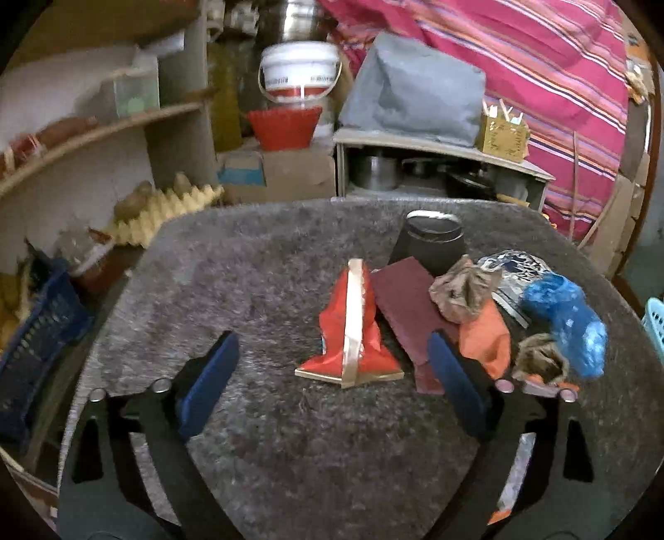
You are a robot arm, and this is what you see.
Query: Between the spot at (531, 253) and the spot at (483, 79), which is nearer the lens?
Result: the spot at (531, 253)
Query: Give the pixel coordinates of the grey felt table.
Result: (258, 283)
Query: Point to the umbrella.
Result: not found
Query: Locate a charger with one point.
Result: not in view
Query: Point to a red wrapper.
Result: (353, 332)
